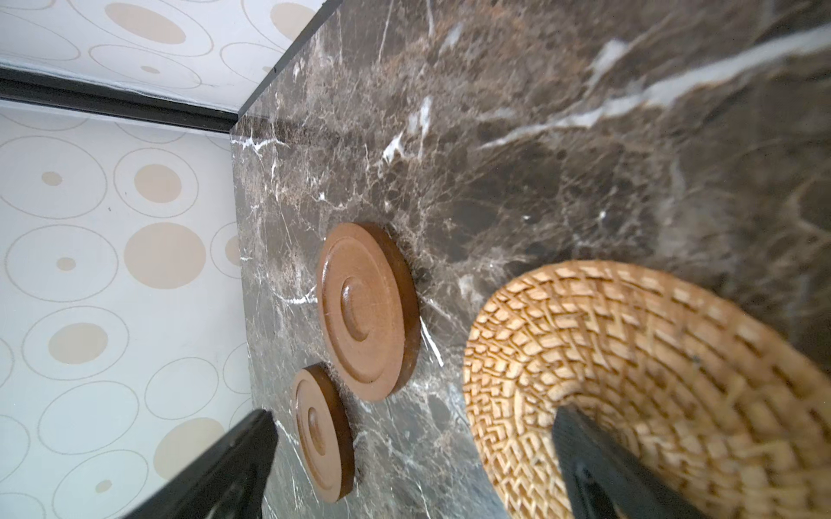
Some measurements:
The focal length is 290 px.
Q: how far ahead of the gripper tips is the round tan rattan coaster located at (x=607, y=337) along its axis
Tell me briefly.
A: 5 mm forward.
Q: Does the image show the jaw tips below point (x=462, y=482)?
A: No.
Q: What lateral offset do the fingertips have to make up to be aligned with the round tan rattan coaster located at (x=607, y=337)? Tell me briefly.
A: Close to 58 mm to the right.
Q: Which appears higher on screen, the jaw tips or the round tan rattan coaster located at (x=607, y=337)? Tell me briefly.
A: In the photo, the round tan rattan coaster located at (x=607, y=337) appears higher than the jaw tips.
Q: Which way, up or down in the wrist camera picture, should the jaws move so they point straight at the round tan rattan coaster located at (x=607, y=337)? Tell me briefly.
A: Up, in the image.
